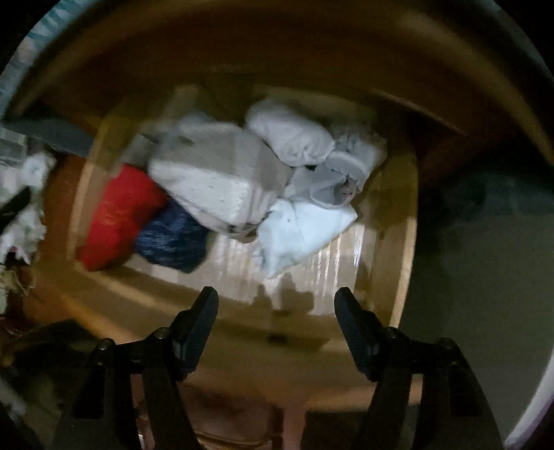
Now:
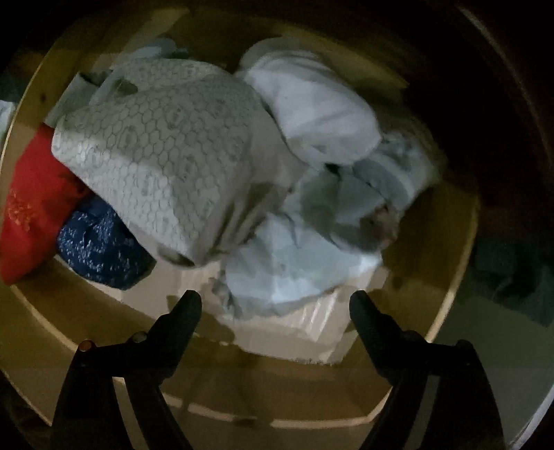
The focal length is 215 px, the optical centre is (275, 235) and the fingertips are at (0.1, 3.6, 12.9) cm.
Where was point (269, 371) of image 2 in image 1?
[299, 308]
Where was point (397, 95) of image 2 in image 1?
[351, 111]
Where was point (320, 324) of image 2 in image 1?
[333, 272]
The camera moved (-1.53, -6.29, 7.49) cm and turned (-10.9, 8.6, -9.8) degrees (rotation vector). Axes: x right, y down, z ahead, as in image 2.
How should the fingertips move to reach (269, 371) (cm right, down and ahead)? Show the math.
Match in image 1: (299, 308)
Lens distortion: too large to triangulate
Depth by eye: about 15.7 cm
Right of the camera: about -0.5 cm
Down from the camera: about 11.6 cm
Offset = (right, down, depth) - fingertips = (-0.5, 11.6, 15.7) - (0.1, 3.6, 12.9) = (-0.6, 8.0, 2.8) cm
Between the fingers? no
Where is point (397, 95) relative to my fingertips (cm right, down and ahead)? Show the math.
Match in image 1: (351, 111)
Lens distortion: too large to triangulate
Depth by eye: about 14.0 cm
Right of the camera: about 11.0 cm
Down from the camera: about -12.7 cm
Offset = (right, down, depth) - fingertips = (11.0, -12.7, 14.0) - (0.1, 3.6, 12.9) = (10.9, -16.3, 1.1) cm
Between the fingers? no
